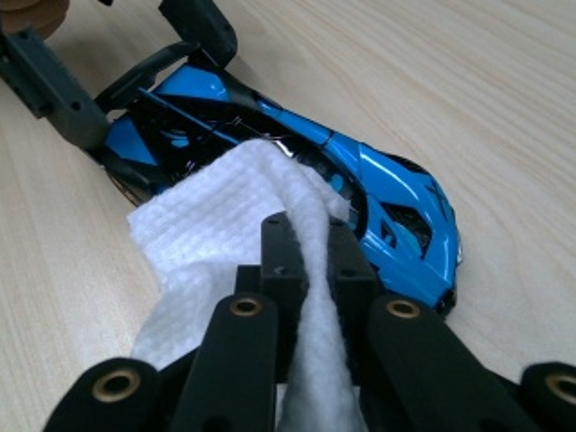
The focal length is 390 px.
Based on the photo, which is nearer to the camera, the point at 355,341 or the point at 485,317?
the point at 355,341

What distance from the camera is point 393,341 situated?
62mm

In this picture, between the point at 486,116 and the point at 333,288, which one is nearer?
the point at 333,288

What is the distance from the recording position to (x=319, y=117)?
0.600ft

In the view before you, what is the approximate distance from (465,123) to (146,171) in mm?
134

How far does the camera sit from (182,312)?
0.092 m

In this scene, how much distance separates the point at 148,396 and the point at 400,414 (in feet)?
0.108

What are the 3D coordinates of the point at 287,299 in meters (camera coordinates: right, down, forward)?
(0.000, 0.016, 0.074)

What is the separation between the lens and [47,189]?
0.570 ft

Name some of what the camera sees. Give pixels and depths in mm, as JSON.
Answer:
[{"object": "folded white wipe", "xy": [225, 216], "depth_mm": 92}]

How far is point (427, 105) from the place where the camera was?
0.592ft

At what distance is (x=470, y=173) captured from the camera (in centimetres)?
15.8

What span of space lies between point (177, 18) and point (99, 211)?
0.093m

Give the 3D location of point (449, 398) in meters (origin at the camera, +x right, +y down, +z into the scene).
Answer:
(0.020, 0.023, 0.050)

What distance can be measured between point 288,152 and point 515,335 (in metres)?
0.094

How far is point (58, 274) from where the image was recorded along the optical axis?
0.490 ft

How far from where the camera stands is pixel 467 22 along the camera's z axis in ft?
0.691

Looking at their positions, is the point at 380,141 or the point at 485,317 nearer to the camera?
the point at 485,317
